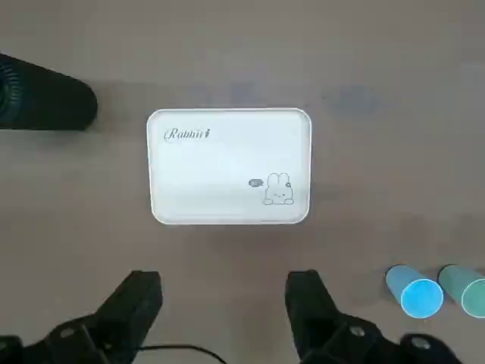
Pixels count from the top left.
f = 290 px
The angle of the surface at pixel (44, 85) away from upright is 4°.
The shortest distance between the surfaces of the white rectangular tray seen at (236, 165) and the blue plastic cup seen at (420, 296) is 20 cm.
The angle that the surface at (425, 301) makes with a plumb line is 84°.
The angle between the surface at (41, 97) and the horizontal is 86°.
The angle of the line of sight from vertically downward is 9°.
